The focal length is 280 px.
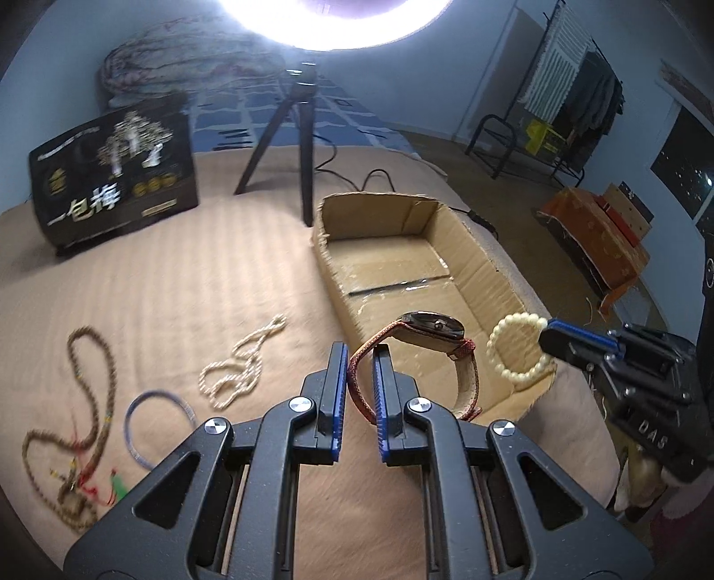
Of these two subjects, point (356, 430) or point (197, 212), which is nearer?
point (356, 430)

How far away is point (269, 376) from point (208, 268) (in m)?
0.134

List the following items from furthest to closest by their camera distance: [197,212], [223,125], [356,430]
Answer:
1. [223,125]
2. [197,212]
3. [356,430]

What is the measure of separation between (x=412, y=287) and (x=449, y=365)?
0.318 feet

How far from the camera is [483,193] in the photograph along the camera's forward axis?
1383 mm

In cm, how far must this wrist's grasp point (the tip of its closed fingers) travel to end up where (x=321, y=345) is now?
11.7

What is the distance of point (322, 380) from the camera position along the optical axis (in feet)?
0.308

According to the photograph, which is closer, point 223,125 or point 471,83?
point 223,125

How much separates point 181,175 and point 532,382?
0.457 metres

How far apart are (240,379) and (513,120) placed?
2.495 m

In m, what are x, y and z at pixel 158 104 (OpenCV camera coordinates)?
(-0.226, -0.201, 0.200)

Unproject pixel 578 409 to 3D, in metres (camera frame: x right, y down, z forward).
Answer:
(0.303, 0.176, 0.255)

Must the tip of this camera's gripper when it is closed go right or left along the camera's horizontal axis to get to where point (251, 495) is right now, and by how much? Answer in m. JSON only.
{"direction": "left", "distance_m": 0.023}

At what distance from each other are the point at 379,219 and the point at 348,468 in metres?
0.268

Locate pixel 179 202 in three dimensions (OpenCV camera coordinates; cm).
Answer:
(-22.8, -10.1, 28.8)

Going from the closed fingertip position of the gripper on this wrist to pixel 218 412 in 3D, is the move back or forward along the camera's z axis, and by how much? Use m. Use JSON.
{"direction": "forward", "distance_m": 0.048}

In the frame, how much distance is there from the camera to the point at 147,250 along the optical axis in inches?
9.86

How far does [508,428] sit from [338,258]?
259 mm

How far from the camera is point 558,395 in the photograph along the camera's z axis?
0.263 m

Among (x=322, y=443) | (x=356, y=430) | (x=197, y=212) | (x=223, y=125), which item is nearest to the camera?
(x=322, y=443)

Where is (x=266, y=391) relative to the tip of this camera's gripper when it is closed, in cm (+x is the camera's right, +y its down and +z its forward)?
(-7.3, 5.4, 7.0)

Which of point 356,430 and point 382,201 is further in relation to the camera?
point 382,201

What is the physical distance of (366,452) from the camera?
18.9 cm

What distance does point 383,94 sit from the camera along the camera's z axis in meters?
1.474

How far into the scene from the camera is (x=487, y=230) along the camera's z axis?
0.471m

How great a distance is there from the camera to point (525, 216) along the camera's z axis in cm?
137.3

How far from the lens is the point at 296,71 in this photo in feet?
0.776
